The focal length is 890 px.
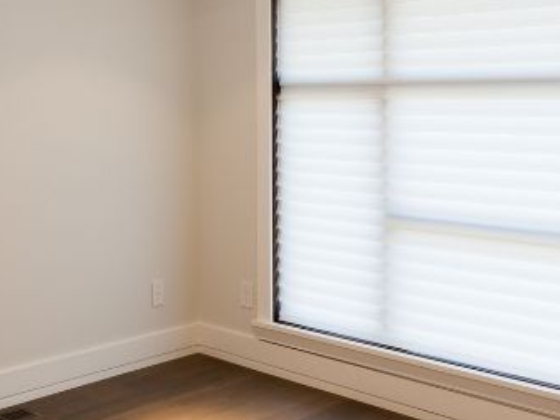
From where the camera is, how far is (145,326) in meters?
4.61

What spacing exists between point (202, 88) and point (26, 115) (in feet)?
3.71

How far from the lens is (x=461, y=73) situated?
3.86 m

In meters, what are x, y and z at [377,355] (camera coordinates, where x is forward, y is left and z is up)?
(4.15, -0.41, -0.65)

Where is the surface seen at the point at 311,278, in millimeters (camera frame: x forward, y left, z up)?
(4442, -133, -327)

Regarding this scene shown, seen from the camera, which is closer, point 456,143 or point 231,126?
point 456,143

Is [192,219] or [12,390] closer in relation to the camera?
[12,390]

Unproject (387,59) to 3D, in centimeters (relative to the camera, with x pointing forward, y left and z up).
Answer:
(408, -46, 68)

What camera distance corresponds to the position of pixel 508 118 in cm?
376

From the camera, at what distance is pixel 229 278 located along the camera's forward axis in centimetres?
474

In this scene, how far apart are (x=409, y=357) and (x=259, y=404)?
698 mm

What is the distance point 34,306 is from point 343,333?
1465 mm

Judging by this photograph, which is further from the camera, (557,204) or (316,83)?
(316,83)

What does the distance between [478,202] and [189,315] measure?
5.75 feet

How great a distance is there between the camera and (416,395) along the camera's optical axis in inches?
159

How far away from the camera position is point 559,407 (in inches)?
144

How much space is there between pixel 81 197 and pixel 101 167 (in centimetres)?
19

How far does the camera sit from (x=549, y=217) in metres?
3.70

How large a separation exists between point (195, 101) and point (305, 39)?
0.75 m

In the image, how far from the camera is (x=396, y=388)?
411 cm

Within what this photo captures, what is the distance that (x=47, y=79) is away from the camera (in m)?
3.99
